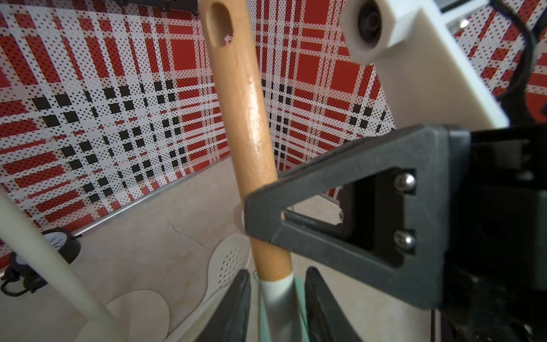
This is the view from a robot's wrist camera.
Relative to the claw's center line in the wrist camera, how far up or down is the wooden handle @ column 223, row 14, in meters? Return JSON. Use signs: + is up. -> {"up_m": 0.104}
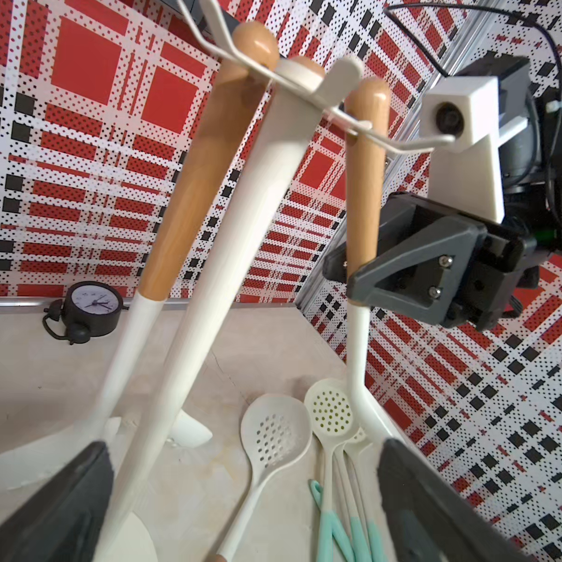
Relative to the claw's center line in the wrist camera, how far up or down is the wooden handle @ column 174, row 235, in meters? Return JSON. Use signs: + is up. -> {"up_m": 0.035}
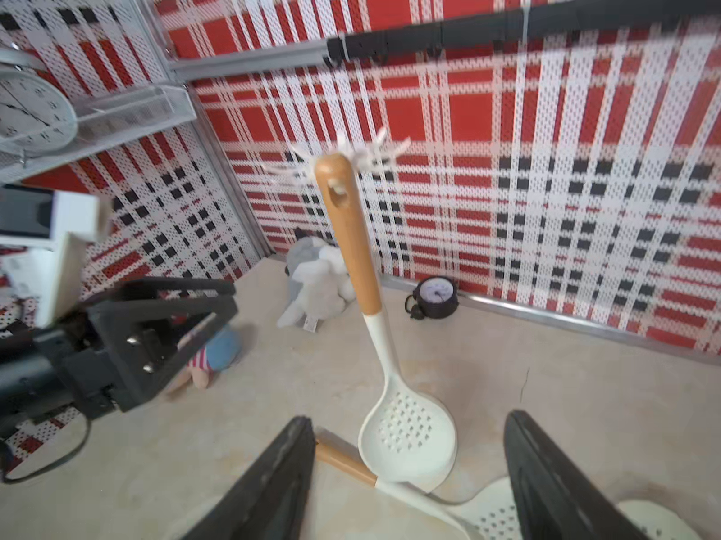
Relative to the claw's center line in the wrist camera, how far up or down is the wooden handle @ column 335, row 175, in meters? Return JSON. Count up as positive. -> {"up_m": 0.054}
